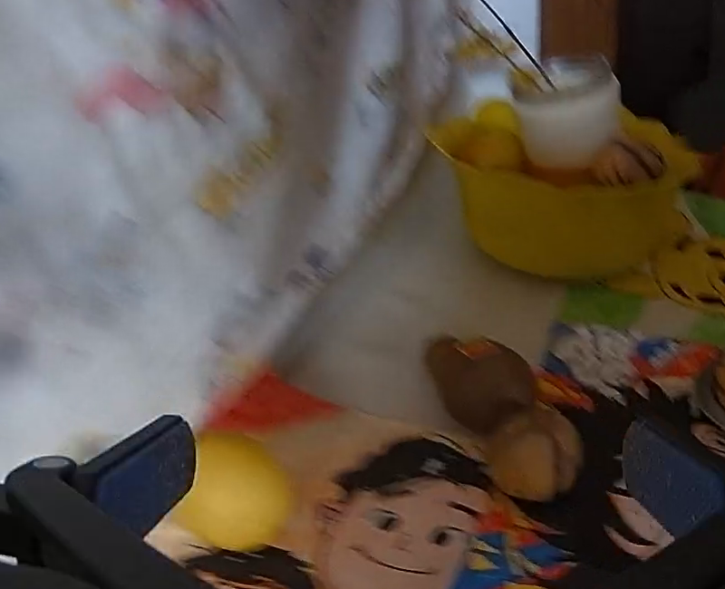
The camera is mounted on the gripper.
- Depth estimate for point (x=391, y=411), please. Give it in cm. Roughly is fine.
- ~40 centimeters
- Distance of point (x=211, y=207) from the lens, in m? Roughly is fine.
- ~0.26 meters
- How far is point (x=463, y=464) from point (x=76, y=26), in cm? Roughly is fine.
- ~29 centimeters
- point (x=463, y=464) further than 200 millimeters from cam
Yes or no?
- Yes
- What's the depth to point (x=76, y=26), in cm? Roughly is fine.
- ~18 centimeters
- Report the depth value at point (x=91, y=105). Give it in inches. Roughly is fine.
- ~8 inches
